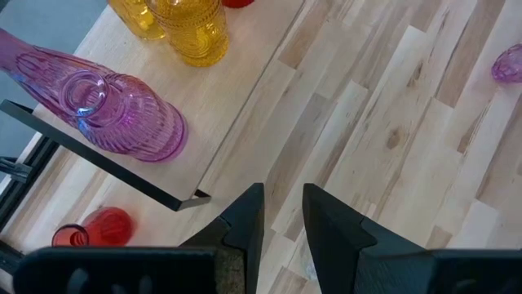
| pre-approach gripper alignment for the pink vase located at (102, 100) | 113 millimetres left, then 27 millimetres up. |
